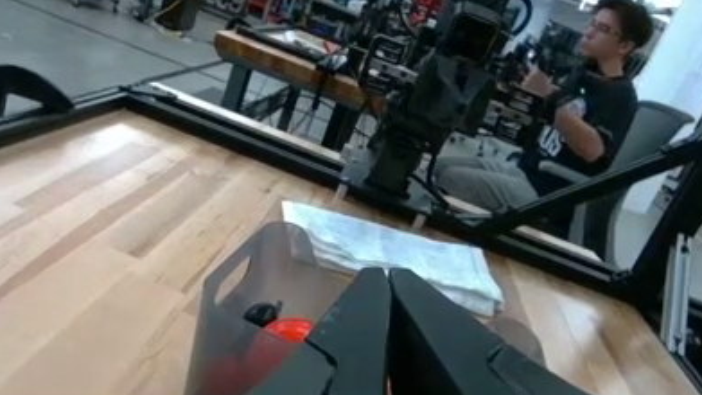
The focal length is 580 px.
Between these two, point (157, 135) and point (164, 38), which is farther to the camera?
point (164, 38)

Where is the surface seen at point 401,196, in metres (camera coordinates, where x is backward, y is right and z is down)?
(-0.761, 0.065, -0.001)

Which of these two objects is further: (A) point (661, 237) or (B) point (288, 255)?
(A) point (661, 237)

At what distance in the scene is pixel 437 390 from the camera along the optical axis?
7.4 cm

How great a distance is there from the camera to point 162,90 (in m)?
0.856

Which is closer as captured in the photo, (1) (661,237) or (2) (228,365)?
(2) (228,365)

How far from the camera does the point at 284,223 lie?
15.56 inches

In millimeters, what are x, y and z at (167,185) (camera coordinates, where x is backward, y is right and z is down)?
(-589, -187, -12)

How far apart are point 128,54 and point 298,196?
4.386 meters

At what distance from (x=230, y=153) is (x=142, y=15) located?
4.858m

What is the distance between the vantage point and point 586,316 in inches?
26.40

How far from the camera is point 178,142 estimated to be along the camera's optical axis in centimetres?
71.9

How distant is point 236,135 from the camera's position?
0.778 metres

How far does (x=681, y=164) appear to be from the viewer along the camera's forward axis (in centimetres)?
70.4

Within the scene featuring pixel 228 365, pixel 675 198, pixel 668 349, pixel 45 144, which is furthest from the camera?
pixel 675 198

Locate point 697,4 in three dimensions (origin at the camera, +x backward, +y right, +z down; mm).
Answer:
(-4254, 2534, -1414)

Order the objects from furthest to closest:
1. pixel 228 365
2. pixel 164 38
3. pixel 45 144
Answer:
pixel 164 38 → pixel 45 144 → pixel 228 365

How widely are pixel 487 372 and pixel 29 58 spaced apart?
4316 millimetres

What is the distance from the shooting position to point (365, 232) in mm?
637

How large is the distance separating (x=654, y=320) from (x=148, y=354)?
2.116 feet

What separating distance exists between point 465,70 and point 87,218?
1.199ft

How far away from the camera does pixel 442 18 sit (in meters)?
0.610

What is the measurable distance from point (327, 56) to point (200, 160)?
1445 mm
